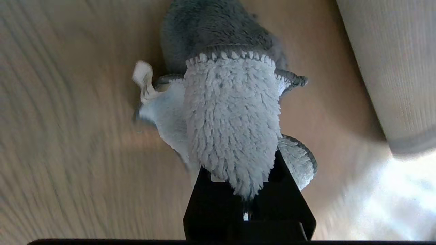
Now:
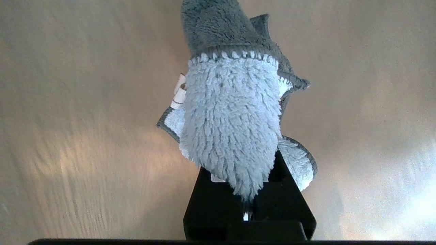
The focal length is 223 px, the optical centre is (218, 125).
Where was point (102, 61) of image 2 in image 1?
out of view
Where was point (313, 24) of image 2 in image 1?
[92, 122]
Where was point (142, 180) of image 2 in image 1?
out of view
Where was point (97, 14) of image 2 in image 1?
out of view
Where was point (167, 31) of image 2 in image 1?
out of view
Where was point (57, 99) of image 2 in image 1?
out of view
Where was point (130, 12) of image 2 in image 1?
out of view
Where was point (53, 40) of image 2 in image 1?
out of view
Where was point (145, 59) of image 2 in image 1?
out of view
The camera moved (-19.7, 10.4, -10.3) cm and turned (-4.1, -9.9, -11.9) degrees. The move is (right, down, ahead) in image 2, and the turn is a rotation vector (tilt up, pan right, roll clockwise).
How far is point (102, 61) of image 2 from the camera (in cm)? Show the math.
Match in image 1: out of view, so can't triangulate
Depth: about 27.3 cm
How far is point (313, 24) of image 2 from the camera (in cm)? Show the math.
Match in image 1: (92, 122)
Lens distortion: small
With the camera's turn undone = (92, 122) rotated by (4.1, 9.9, 11.9) degrees = (142, 87)
Disparity in x = 142 - 313 = -171 px
Pixels from centre = 142 - 218 = -76 px
Depth = (focal length * move right - pixels from centre * move ahead) / disparity = (223 * (-19.7) - (-76) * (-10.3)) / (-171) = (-4393.1 - 782.8) / (-171) = -5175.9 / (-171) = 30.3 cm
